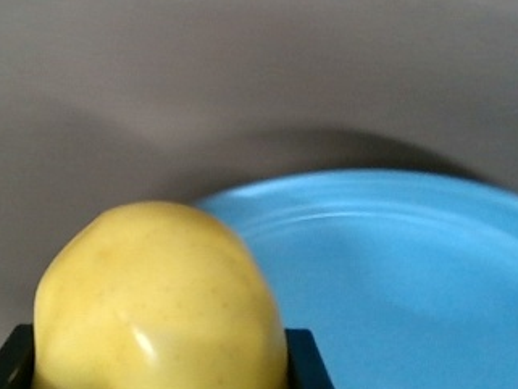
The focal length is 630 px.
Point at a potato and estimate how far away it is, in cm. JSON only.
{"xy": [157, 346], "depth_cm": 11.9}
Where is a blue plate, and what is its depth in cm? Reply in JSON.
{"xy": [465, 291], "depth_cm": 17.4}
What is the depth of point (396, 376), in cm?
18.5
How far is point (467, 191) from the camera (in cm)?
15.8
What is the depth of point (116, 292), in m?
0.123
